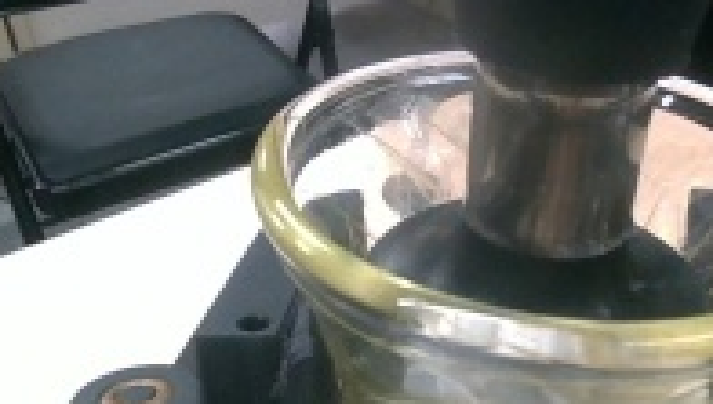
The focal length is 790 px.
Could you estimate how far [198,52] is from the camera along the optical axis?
1148 mm

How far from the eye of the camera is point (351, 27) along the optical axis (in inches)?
82.02

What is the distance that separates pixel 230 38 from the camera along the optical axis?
1191 mm

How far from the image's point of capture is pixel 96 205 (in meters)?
0.987

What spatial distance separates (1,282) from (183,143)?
0.579 meters

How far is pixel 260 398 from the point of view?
0.075 meters

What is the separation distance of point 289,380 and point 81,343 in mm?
338

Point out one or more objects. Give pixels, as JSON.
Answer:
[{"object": "clear glass cup", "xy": [565, 369]}]

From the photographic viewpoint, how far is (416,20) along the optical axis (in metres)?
2.129

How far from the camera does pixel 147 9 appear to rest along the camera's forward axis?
1.538 metres

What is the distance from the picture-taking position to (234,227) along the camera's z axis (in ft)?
1.487

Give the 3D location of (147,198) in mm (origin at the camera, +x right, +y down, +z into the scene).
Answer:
(-260, -4, 1035)

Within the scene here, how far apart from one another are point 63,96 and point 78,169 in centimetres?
15.2

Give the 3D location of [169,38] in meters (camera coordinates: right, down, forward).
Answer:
(-0.271, -0.241, 1.199)

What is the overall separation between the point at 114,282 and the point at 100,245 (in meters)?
0.035
